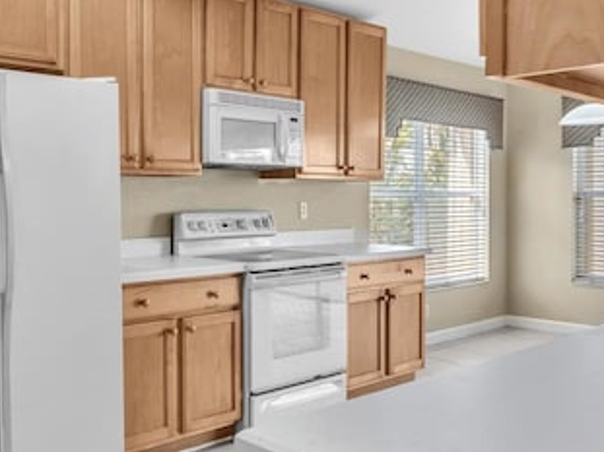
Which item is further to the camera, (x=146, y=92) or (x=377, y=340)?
(x=377, y=340)

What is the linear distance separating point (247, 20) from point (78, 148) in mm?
1644

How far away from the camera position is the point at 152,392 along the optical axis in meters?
2.95

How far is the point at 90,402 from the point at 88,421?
7 centimetres

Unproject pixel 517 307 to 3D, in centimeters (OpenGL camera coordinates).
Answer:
(190, -73, -662)

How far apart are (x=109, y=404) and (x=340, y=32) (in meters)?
2.77

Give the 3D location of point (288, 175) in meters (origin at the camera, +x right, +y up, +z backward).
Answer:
(-0.10, 0.31, -4.14)

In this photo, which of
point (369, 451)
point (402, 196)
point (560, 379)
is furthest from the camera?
point (402, 196)

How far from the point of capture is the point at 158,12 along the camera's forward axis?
3268 millimetres

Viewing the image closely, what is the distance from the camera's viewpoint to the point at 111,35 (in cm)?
306

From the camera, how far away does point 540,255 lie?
6.49m

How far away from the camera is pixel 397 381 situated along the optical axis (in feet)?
14.9

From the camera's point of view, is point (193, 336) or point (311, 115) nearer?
point (193, 336)

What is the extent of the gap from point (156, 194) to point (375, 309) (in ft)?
4.98

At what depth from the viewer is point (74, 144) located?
2.40m

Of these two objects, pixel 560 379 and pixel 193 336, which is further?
pixel 193 336

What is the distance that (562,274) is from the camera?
6351 mm

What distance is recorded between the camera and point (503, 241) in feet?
21.8

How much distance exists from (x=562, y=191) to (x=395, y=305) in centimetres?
267

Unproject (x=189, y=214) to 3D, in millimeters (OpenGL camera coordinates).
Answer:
(-636, 66, -3745)

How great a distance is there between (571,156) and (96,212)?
487 cm

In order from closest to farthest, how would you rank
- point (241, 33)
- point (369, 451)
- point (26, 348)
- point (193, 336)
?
point (369, 451) < point (26, 348) < point (193, 336) < point (241, 33)

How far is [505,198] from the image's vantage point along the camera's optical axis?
21.9ft
